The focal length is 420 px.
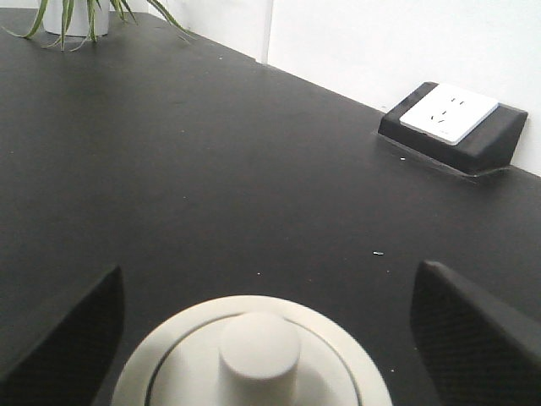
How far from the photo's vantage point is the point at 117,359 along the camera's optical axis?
21.4 centimetres

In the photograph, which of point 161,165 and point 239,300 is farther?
point 161,165

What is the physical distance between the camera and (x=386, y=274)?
1.005 feet

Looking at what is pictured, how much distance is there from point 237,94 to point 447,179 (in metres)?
0.370

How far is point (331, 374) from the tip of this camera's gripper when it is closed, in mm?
31

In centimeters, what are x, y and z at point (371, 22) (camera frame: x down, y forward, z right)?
(-27.0, 67.5, 16.9)

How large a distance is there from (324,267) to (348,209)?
0.316ft

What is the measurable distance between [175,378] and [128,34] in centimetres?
108.3

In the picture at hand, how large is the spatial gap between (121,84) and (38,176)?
1.086ft

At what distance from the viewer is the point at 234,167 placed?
444mm

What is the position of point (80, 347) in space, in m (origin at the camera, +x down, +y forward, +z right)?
(0.030, 0.078, -0.035)

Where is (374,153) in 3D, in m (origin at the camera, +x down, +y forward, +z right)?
(-0.043, 0.517, 0.134)

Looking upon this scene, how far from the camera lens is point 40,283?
0.263m

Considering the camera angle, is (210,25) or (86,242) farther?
(210,25)

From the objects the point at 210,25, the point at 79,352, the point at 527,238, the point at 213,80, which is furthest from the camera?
the point at 210,25

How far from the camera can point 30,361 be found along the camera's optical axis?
0.068m

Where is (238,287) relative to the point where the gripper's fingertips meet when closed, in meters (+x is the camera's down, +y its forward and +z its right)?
(0.037, 0.158, -0.020)

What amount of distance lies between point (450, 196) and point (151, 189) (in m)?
0.301

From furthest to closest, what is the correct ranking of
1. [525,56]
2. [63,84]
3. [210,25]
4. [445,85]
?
[210,25]
[63,84]
[445,85]
[525,56]

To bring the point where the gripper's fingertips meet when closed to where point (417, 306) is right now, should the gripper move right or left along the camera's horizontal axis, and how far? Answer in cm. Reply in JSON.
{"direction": "right", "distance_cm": 3.8}

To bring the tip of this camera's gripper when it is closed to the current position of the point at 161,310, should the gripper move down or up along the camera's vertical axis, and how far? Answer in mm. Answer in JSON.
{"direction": "down", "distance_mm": 45}

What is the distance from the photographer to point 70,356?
0.075m

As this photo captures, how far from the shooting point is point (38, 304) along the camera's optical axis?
0.810ft

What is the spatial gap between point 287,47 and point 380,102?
276 mm

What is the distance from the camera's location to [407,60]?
2.081ft

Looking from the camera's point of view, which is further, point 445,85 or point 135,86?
point 135,86

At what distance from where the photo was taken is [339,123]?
23.81 inches
